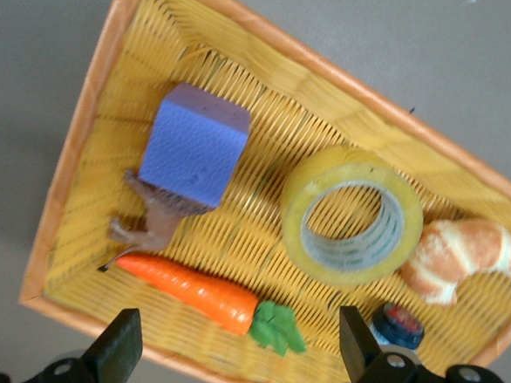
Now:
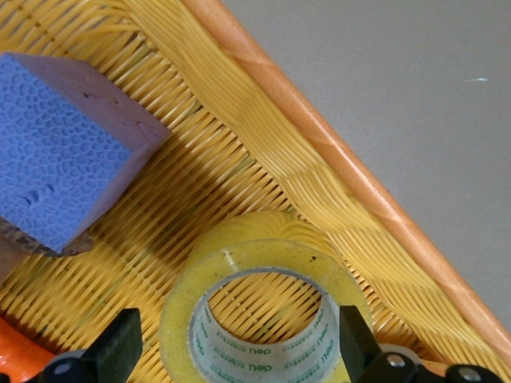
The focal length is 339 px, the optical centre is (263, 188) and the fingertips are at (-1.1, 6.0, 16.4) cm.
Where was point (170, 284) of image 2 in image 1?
[274, 213]
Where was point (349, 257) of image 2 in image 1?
[394, 164]
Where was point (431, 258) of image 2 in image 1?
[450, 149]
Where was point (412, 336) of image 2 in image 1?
[453, 208]
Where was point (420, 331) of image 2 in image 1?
[458, 202]
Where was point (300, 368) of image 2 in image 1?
[377, 245]
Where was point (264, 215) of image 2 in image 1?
[329, 150]
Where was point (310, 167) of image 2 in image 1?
[355, 112]
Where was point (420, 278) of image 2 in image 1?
[447, 164]
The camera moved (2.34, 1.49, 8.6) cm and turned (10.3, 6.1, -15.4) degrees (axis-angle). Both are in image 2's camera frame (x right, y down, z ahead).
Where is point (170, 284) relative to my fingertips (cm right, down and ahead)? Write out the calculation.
Match in image 1: (274, 213)
Lens distortion: small
Corrected for the turn = (274, 213) rotated by (-10.3, -6.1, 15.4) degrees = (222, 272)
Shift in x = 222 - 170 = 52 px
Pixels from centre = 222 - 263 = -41 px
Depth = (focal length * move right - pixels from centre * move ahead) / shift = (339 * 2.34 - (-41) * 8.6) / 52 = (793.26 - (-352.6)) / 52 = 1145.86 / 52 = 22.0 cm
Right of the camera = (x - centre x) * depth / focal length = (170 - 263) * 22.0 / 339 = -6.0 cm
Down from the camera = (y - centre y) * depth / focal length = (284 - 188) * 22.0 / 339 = 6.2 cm
From the fingertips = (right, down, depth) - fingertips = (-6.0, 6.2, 22.0) - (-1.1, 6.0, 16.4) = (-4.9, 0.2, 5.6) cm
Is that point where the fingertips would close? no
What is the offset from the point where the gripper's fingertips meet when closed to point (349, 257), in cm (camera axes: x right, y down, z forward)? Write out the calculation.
Match in image 1: (394, 164)
Lens distortion: small
Corrected for the turn = (394, 164) rotated by (-10.3, -6.1, 15.4) degrees = (349, 254)
Shift in y = 254 - 257 = -3 px, too small to triangulate
Depth by eye ~ 20.5 cm
Right of the camera = (x - centre x) * depth / focal length = (349 - 263) * 20.5 / 339 = 5.2 cm
Down from the camera = (y - centre y) * depth / focal length = (257 - 188) * 20.5 / 339 = 4.2 cm
From the fingertips = (right, down, depth) - fingertips = (5.2, 4.2, 20.5) - (-1.1, 6.0, 16.4) = (6.3, -1.8, 4.1) cm
Is that point where the fingertips would close? no
